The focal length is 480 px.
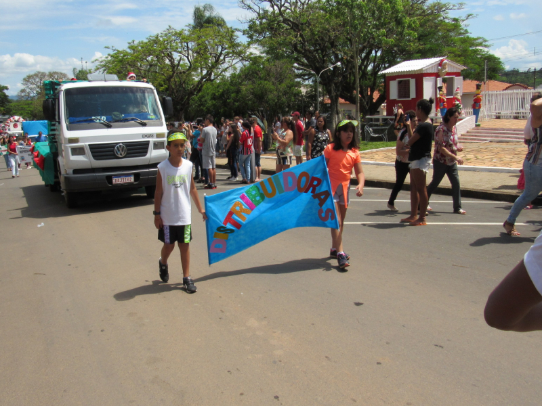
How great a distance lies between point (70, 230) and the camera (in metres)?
8.50

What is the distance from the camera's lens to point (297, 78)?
43.8 metres

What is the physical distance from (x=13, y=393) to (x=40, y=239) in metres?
5.14

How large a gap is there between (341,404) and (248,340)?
1114mm

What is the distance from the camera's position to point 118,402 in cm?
308

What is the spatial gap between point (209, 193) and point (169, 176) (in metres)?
7.21

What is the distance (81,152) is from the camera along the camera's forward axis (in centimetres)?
958

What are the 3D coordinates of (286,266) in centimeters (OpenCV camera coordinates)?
(18, 77, 580)

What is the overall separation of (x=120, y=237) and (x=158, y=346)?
4196 millimetres

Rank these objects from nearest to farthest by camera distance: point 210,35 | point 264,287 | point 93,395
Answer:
point 93,395 → point 264,287 → point 210,35

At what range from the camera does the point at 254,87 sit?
92.7ft

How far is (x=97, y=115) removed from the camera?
10.2m

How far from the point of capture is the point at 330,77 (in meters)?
34.4

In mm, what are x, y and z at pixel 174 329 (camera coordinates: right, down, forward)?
(-846, 1107, 4144)

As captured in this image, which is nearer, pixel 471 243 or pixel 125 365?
pixel 125 365

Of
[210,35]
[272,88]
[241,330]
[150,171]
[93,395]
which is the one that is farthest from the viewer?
[210,35]

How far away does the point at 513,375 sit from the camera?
3.24 m

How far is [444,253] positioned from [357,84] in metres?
18.2

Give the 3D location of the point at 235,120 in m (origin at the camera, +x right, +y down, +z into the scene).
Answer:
(-1.12, -2.62, 14.98)

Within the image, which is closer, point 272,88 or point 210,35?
point 272,88

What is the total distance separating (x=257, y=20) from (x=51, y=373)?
30539 millimetres

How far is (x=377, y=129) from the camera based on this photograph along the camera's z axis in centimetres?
2504
